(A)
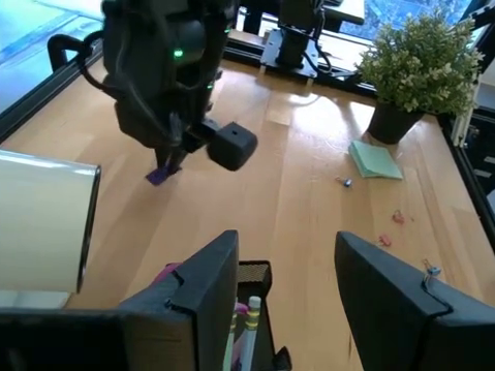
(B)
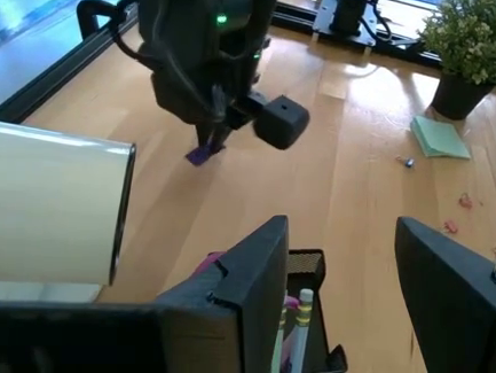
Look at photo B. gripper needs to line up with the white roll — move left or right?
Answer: Left
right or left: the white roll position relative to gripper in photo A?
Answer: Left
